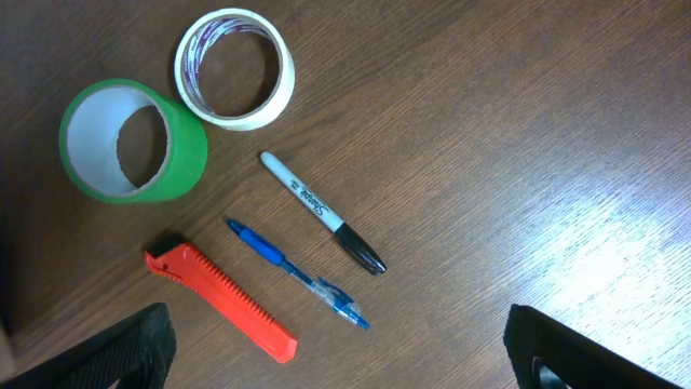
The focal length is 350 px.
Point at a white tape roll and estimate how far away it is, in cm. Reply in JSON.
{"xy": [229, 21], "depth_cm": 27.5}
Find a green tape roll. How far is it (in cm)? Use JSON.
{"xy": [106, 103], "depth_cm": 26.6}
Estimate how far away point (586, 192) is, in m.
0.273
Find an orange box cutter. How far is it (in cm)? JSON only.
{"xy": [176, 260], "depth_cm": 28.3}
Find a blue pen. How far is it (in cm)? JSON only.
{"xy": [327, 292], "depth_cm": 28.6}
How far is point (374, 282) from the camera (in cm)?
28.6
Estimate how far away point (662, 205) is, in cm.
26.8
